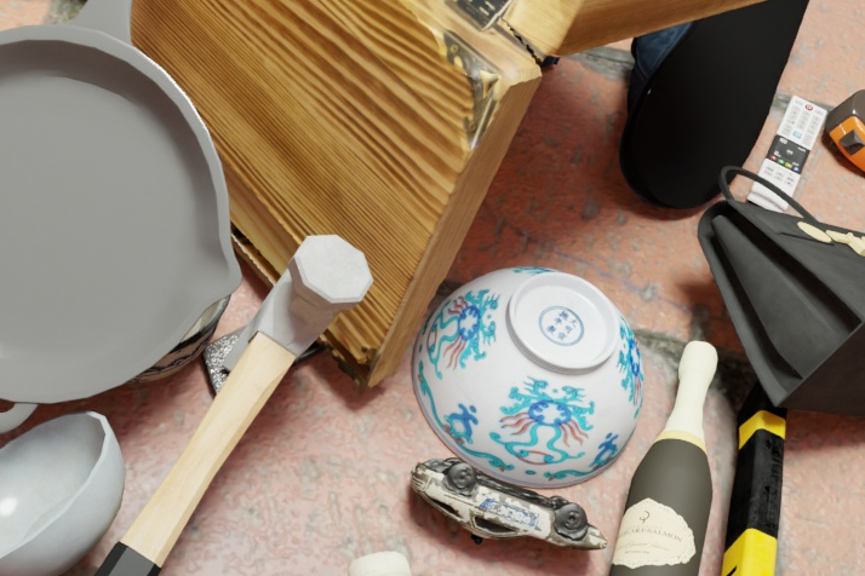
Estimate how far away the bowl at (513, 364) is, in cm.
65.9
